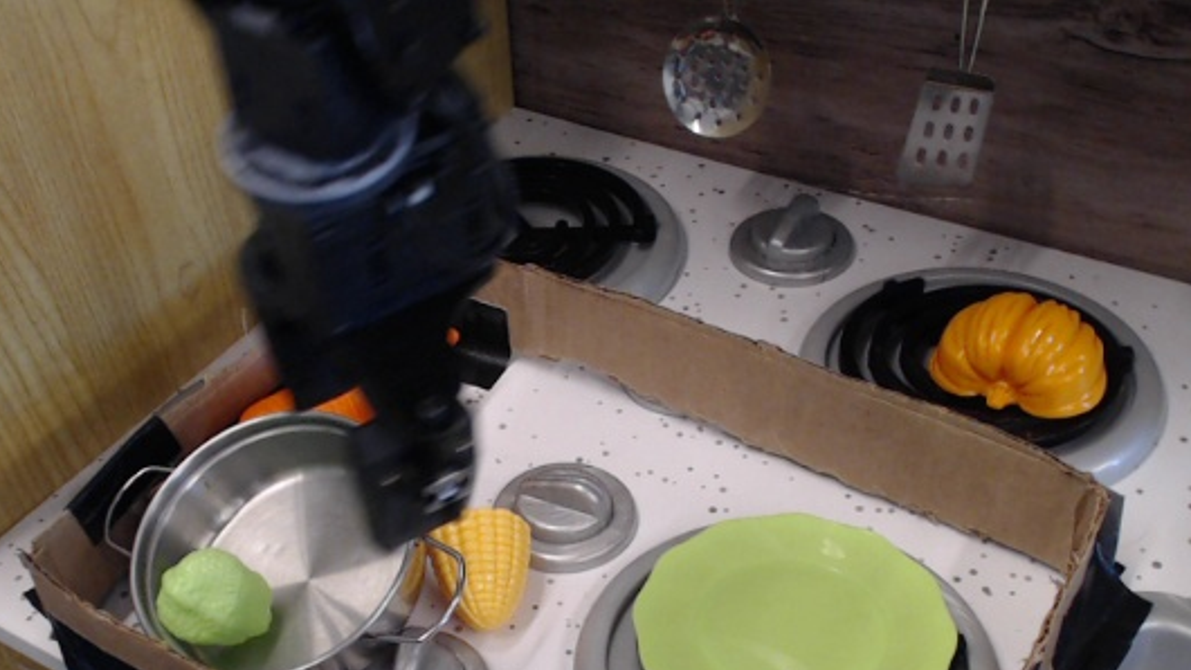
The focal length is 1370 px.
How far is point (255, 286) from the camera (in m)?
0.347
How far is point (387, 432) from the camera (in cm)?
31.3
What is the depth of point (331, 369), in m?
0.385
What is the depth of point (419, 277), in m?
0.312
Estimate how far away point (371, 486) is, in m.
0.319
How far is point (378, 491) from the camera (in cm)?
32.0
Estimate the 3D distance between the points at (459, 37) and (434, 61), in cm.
1.0
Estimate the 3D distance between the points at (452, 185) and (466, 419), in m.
0.053
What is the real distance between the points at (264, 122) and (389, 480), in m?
0.085
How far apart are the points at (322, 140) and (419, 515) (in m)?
0.111
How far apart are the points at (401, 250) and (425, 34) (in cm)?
5.2
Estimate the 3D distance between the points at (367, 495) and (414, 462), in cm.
2.1
